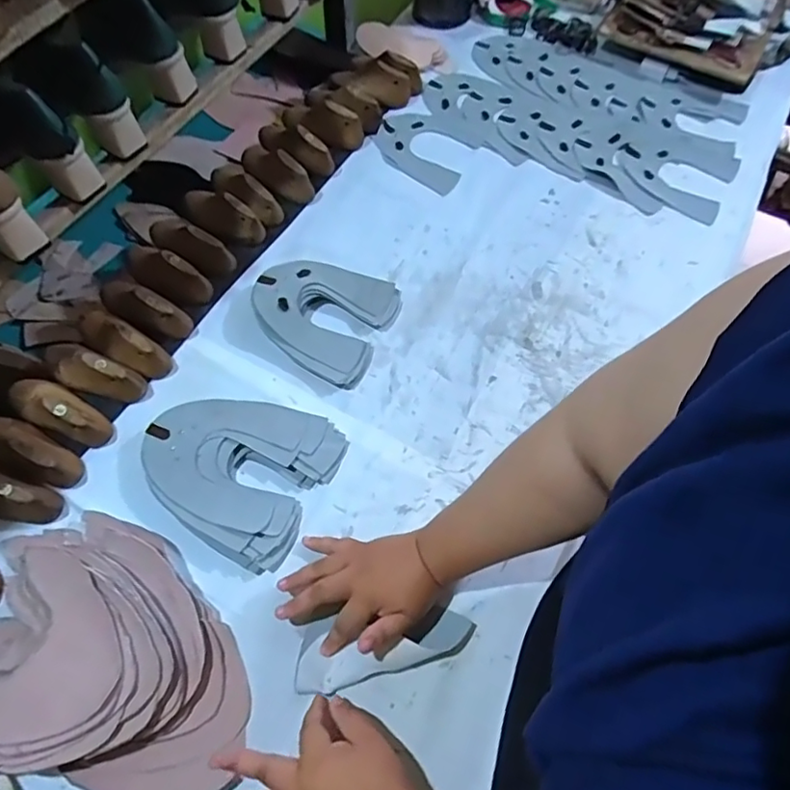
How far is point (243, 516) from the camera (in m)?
0.630
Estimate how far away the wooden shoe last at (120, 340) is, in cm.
70.3
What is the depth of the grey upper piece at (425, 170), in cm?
89.9
